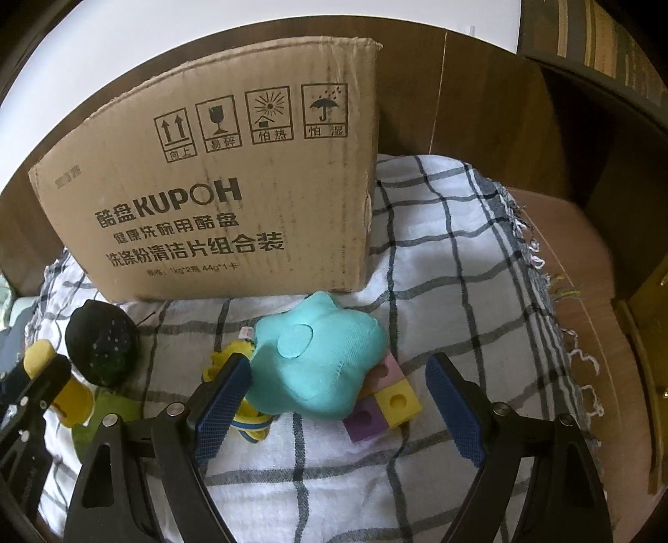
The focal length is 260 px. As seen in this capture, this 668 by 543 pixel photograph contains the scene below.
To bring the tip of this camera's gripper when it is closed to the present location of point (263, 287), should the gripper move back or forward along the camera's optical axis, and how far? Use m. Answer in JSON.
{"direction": "forward", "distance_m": 0.034}

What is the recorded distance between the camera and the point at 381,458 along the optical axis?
0.111 metres

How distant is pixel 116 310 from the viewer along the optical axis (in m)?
0.126

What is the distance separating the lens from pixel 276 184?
0.346 ft

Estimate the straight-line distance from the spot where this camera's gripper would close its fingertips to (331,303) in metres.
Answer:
0.031

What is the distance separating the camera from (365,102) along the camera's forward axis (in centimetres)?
7.9

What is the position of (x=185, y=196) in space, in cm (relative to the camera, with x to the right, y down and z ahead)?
(-7.3, -4.4, 10.4)

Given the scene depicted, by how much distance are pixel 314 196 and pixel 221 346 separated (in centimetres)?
11.0

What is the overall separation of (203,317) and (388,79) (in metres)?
0.293

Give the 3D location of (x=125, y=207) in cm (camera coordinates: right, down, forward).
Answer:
(-11.5, -4.4, 10.1)

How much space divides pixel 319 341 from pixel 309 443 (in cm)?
5.9

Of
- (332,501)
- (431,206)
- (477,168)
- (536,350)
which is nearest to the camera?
(332,501)

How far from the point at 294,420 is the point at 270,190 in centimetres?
11.7

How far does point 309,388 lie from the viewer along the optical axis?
100 millimetres

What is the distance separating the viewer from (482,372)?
0.446 feet

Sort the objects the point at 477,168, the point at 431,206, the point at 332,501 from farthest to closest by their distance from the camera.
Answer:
the point at 477,168 → the point at 431,206 → the point at 332,501

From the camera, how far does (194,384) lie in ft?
0.447

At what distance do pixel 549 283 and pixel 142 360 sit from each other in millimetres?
359

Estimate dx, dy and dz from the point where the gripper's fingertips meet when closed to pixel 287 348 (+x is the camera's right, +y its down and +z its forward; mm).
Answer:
(-24, -7, -11)

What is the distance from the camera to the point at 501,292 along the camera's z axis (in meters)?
0.168

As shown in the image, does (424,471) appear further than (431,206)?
No

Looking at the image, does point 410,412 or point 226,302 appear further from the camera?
point 226,302

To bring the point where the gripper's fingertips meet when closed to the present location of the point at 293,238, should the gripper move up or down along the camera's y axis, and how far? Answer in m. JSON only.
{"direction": "up", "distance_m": 0.062}

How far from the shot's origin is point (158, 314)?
164 mm

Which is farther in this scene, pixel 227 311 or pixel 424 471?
pixel 227 311

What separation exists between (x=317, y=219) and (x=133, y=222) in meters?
0.108

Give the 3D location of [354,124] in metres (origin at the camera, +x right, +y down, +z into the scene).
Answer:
(0.007, -0.063, 0.086)
